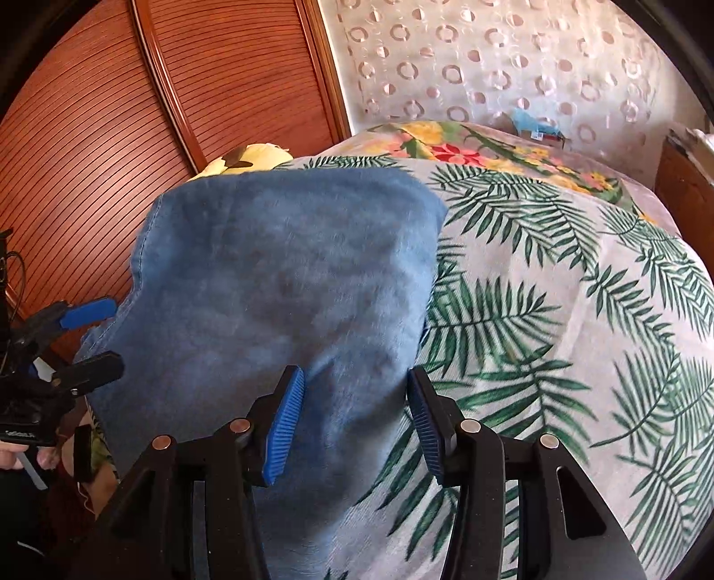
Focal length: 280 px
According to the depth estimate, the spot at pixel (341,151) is 40.4 in from the camera.
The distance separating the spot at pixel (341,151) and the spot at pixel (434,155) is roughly 15.0 in.
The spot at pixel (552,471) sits 2.0 in from the camera.
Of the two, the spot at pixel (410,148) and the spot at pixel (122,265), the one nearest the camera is the spot at pixel (122,265).
